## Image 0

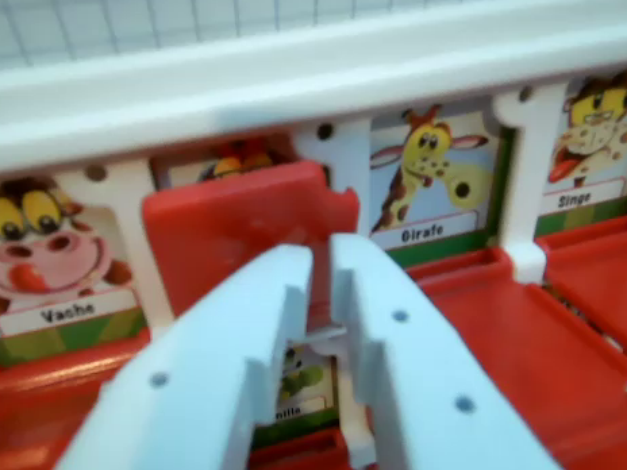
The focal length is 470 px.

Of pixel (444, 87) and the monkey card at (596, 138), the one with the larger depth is the monkey card at (596, 138).
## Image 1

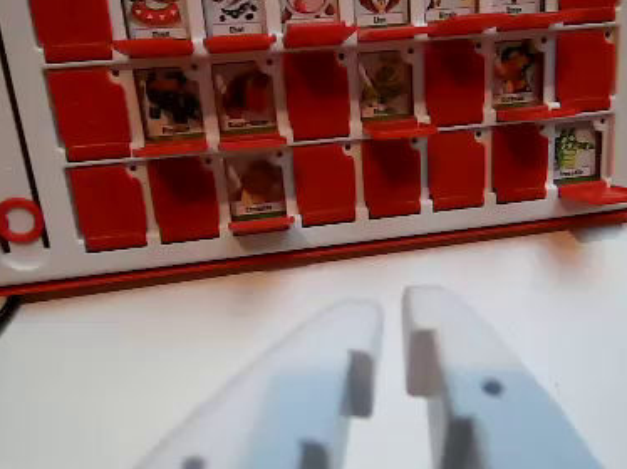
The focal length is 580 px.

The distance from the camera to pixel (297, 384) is 81 millimeters.
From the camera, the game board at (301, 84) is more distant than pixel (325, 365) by 168 millimeters.
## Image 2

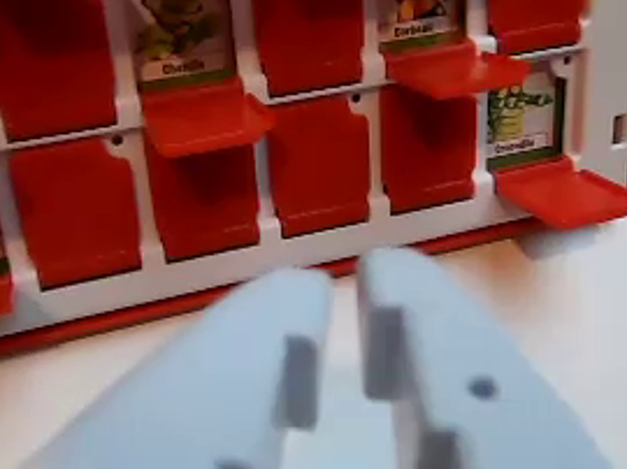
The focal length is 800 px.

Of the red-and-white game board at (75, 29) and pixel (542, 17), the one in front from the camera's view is the red-and-white game board at (75, 29).
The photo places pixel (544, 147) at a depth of 235 millimeters.
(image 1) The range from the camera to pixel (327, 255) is 277 millimeters.
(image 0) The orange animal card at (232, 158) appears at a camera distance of 68 millimeters.
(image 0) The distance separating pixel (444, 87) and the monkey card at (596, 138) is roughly 41 millimeters.
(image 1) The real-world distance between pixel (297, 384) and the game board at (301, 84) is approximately 192 millimeters.
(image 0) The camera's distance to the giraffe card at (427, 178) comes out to 80 millimeters.
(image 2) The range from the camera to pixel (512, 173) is 233 millimeters.
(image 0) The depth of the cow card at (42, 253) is 67 millimeters.
